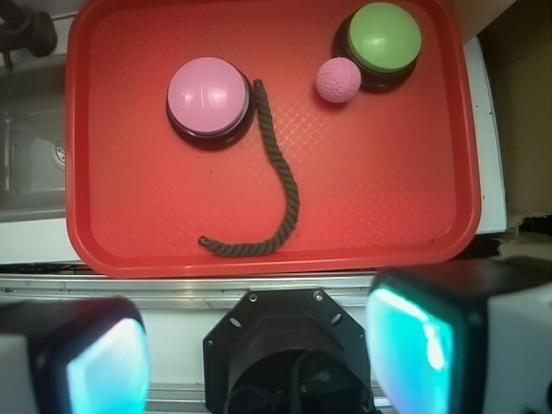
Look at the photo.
Report the point-to-point distance between the surface at (269, 75) and the surface at (264, 81). Answer in m.
0.008

Where in the image do you see a pink ball, and how far from the camera (in m)? Not visible? Then just say "absent".
(337, 79), 0.278 m

What distance separates the surface at (500, 175) from the camera in m?
0.325

Point to the green button, then give the depth in m. Not visible? Then just say "absent".
(385, 37), 0.278 m

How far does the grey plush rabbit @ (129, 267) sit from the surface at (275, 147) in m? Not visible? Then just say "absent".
absent

